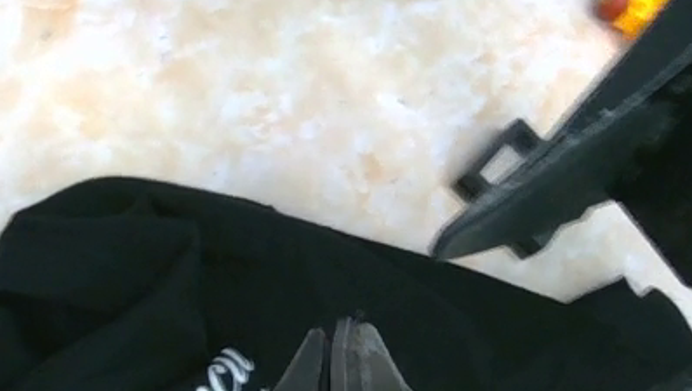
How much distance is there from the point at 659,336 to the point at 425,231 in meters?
0.155

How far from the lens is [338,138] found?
475 mm

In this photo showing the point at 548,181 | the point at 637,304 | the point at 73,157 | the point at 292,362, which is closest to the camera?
the point at 292,362

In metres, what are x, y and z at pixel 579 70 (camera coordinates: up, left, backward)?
(0.095, -0.178, -0.581)

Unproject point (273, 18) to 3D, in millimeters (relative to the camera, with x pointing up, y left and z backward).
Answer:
(114, 47, -493)

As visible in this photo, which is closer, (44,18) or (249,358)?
(249,358)

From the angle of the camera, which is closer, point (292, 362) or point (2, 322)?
point (292, 362)

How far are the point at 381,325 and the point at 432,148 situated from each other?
0.145 metres

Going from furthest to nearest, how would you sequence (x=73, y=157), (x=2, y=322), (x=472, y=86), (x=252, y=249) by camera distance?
(x=472, y=86) → (x=73, y=157) → (x=252, y=249) → (x=2, y=322)

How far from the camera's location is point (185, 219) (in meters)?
0.358

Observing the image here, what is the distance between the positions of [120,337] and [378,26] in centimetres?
29.5

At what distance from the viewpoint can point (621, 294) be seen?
47.9 centimetres

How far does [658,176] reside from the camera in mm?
233

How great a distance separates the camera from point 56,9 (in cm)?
43.8

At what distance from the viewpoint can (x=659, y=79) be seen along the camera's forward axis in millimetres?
200

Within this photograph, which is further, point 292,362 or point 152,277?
point 152,277

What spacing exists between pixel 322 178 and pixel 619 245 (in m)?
0.222

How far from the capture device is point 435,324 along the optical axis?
16.30 inches

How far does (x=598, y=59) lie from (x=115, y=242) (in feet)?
1.358

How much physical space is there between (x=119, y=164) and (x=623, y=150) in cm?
28.3

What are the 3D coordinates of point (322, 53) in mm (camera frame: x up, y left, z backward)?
(92, 15, -497)

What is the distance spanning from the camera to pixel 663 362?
439 millimetres

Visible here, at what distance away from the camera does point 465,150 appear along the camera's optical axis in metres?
0.510
